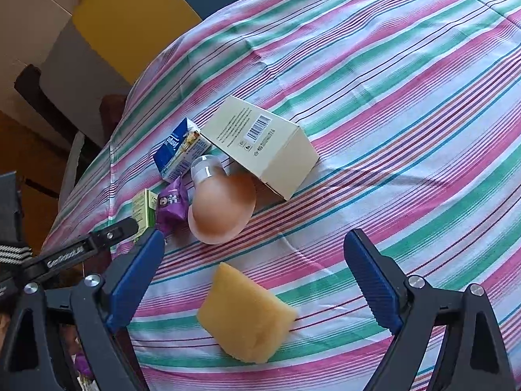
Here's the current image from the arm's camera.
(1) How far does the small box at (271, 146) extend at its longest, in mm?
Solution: 106
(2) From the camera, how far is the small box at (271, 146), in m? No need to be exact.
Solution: 0.18
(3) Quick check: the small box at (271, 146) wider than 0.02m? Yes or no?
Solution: Yes
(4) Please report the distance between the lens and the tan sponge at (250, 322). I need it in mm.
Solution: 139
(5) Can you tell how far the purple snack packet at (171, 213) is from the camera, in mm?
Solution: 237
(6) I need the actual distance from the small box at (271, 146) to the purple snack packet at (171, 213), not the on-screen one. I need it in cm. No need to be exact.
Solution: 13
